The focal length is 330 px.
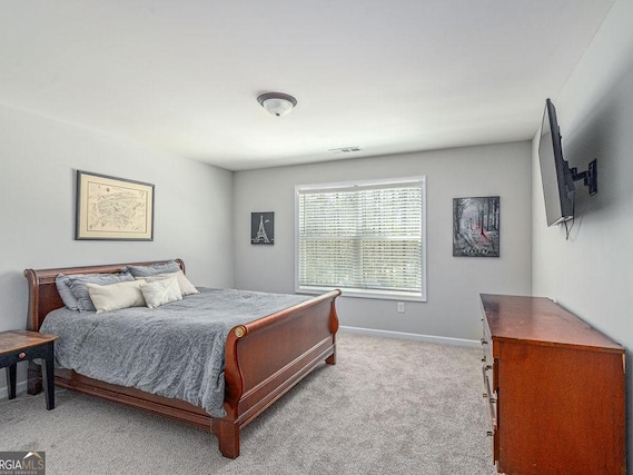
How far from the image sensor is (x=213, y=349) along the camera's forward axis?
217cm

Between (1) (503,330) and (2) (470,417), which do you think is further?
(2) (470,417)

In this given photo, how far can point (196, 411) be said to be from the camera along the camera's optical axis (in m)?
2.23

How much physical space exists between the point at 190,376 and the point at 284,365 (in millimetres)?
768

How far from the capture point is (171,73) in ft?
7.59

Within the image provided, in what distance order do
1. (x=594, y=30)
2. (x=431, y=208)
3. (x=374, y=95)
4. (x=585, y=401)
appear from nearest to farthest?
(x=585, y=401)
(x=594, y=30)
(x=374, y=95)
(x=431, y=208)

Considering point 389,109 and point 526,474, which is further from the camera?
point 389,109

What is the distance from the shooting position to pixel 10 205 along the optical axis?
296 cm

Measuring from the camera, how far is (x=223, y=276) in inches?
208

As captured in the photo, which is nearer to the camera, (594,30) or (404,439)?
(594,30)

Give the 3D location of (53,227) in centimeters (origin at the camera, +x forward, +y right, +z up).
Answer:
(326, -247, 10)

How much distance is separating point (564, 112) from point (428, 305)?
2523 millimetres

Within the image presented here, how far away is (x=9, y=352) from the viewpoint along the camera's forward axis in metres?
2.45

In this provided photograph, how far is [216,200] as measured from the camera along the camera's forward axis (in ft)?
17.0

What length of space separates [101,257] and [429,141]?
151 inches

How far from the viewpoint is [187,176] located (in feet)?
15.4

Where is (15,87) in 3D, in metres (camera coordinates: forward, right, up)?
(2.58, -2.23, 1.11)

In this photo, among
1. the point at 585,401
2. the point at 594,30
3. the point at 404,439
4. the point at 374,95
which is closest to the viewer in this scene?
the point at 585,401

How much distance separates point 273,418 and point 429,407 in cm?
121

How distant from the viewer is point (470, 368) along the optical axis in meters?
3.30

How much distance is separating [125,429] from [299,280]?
115 inches

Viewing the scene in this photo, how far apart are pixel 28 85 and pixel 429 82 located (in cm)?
292

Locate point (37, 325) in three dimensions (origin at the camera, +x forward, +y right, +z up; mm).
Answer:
(2983, -2394, -754)
